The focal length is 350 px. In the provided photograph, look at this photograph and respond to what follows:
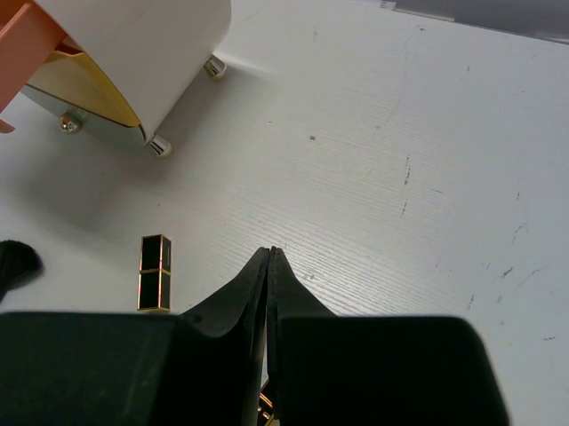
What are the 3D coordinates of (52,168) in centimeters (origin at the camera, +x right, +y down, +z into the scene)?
(-28.6, -6.2, 42.6)

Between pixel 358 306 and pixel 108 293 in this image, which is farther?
pixel 108 293

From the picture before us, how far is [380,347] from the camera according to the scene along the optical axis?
32mm

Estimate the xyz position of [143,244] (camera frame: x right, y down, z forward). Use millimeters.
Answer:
(-141, 26, 347)

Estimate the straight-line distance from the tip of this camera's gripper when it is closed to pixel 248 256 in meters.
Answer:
0.20

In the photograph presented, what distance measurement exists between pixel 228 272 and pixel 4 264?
9.66 inches

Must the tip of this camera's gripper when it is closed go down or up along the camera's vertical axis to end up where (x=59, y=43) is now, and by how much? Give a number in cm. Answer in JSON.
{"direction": "up", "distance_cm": 14.0}

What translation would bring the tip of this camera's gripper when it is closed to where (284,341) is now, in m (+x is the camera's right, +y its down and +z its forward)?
(0.006, -0.005, -0.117)

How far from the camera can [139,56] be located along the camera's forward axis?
0.28m

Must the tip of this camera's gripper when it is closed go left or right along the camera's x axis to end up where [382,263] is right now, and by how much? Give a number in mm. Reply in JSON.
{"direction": "right", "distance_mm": 99}

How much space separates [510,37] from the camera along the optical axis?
16.25 inches

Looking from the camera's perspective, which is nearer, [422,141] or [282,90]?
[422,141]

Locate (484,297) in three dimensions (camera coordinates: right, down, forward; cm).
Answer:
(17.8, 7.1, 30.7)

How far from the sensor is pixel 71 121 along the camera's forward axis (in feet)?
1.22

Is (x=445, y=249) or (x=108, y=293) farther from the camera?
(x=108, y=293)

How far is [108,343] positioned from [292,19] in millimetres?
521

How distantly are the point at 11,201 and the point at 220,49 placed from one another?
0.33 meters

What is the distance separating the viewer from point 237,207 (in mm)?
372

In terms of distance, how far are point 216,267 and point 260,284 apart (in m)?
0.26

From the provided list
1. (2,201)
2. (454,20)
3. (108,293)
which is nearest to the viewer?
(108,293)

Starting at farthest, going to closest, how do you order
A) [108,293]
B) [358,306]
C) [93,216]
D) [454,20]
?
[454,20]
[93,216]
[108,293]
[358,306]

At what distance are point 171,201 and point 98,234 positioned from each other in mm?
88

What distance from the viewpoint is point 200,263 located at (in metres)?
0.35

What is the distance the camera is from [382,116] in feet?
1.29

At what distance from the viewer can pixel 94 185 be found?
407 millimetres

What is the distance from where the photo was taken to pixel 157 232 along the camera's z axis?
0.37m

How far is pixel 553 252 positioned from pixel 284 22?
16.40 inches
